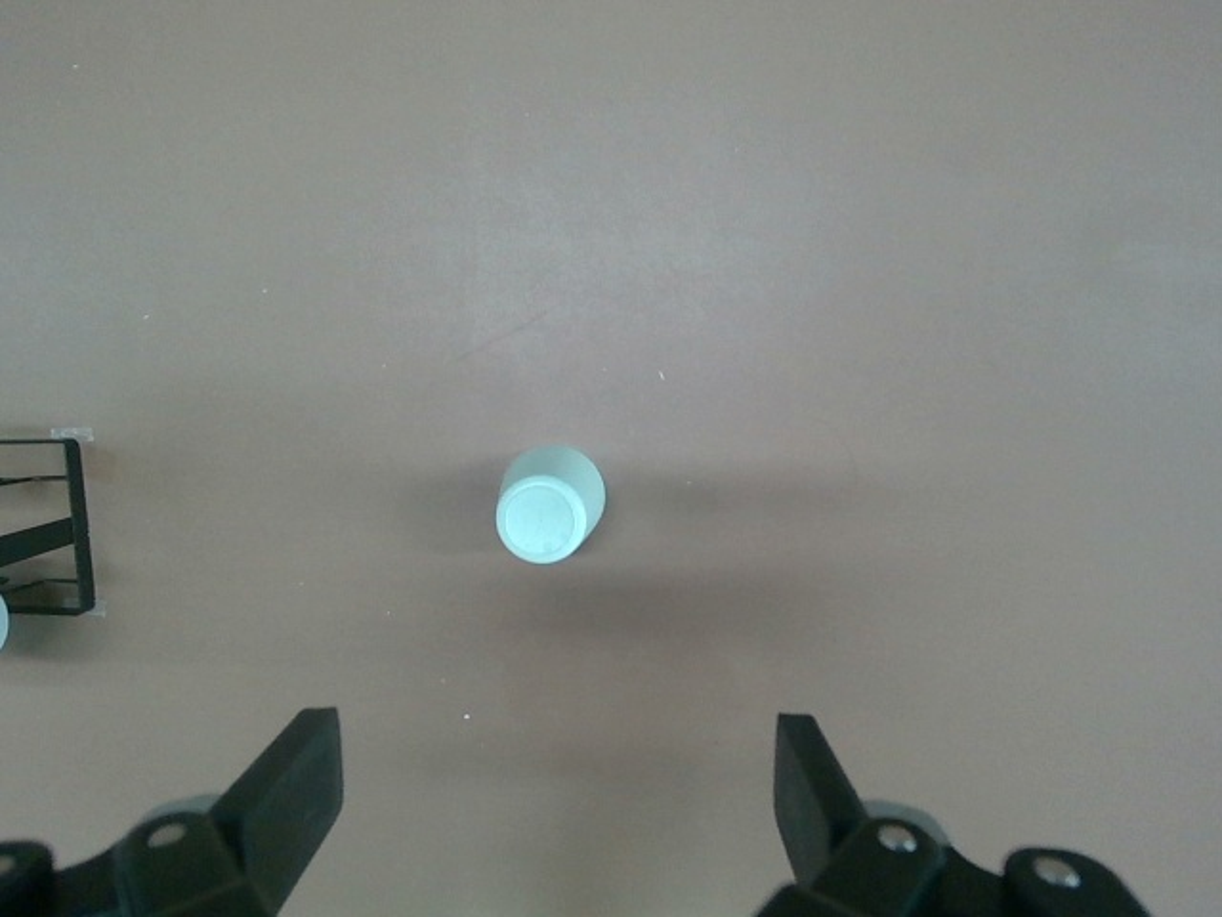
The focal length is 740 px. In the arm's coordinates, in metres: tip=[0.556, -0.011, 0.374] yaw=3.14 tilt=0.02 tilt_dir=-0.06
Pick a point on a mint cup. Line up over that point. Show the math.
Mint cup: pixel (554, 491)
Where the gripper would land: (605, 484)
Gap right in the picture ≈ -0.029 m
Gap up in the picture ≈ 0.009 m
Picture right, in the arm's axes = (cos(yaw), sin(yaw)) = (cos(3.14), sin(3.14)) = (-1.000, 0.002)
Picture up, in the arm's axes = (-sin(yaw), cos(yaw)) = (-0.002, -1.000)
Move = gap right × picture right + gap up × picture up = -0.029 × (-1.000, 0.002) + 0.009 × (-0.002, -1.000) = (0.029, -0.009) m
Goal = tip + move = (0.556, -0.011) + (0.029, -0.009) = (0.585, -0.020) m
Length of the move = √(0.029² + (-0.009)²) = 0.030 m
Lined up already (within 0.02 m)? 0.030 ≥ 0.02, so no
